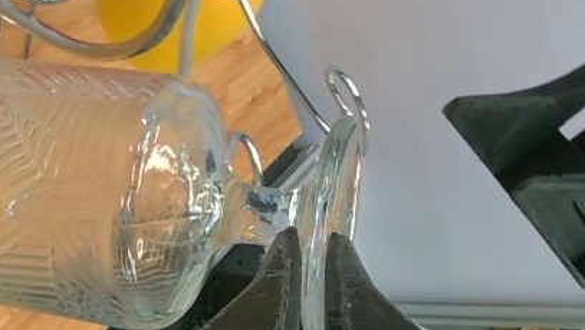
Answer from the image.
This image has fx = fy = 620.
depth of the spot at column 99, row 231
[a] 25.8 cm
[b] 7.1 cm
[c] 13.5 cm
[c]
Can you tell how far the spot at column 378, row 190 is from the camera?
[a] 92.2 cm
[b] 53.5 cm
[a]
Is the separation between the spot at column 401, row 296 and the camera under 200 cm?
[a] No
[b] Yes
[b]
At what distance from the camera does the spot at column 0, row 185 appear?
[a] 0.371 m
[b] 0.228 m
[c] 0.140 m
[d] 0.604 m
[c]
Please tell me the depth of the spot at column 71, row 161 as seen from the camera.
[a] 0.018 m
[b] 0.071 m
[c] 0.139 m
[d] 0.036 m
[c]
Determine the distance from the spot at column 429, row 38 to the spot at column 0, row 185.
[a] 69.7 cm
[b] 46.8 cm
[a]
